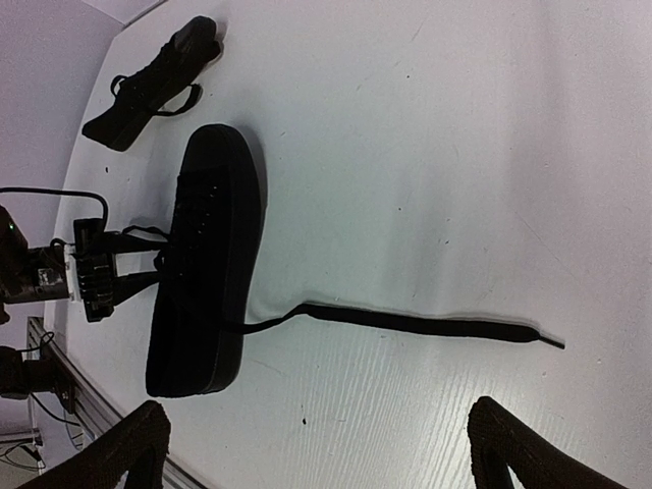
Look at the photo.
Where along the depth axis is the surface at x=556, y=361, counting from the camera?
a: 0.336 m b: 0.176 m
b

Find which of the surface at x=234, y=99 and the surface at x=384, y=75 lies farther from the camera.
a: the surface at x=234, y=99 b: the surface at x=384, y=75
a

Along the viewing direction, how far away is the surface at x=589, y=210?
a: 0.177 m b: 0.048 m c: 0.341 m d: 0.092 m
a

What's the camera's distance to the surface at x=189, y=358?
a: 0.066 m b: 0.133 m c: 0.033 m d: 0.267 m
d

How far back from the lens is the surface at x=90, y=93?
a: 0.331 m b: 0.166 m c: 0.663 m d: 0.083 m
c

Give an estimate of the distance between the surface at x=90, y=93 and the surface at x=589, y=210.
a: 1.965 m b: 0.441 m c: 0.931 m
c

